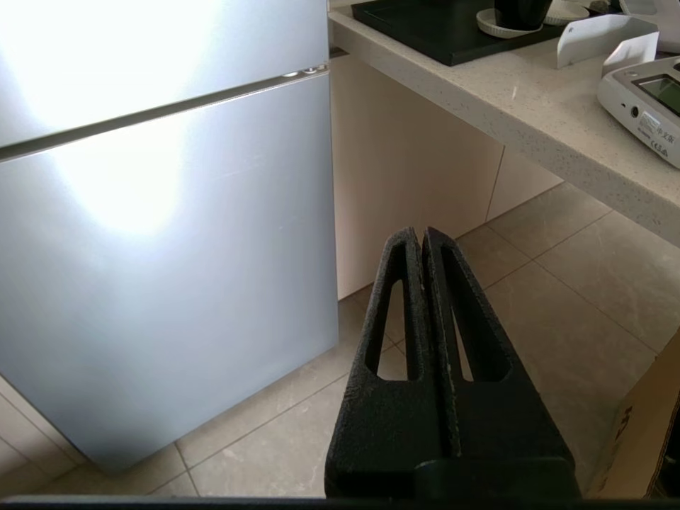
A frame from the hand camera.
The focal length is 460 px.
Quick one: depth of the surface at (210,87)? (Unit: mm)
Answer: 667 millimetres
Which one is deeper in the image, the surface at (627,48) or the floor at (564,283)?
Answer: the floor at (564,283)
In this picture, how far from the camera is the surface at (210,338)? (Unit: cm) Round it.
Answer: 97 centimetres
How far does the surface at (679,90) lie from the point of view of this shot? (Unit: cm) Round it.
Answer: 47 centimetres
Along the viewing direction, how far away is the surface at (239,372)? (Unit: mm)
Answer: 1094 millimetres
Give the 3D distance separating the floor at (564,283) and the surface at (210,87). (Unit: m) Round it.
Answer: 1.20 metres
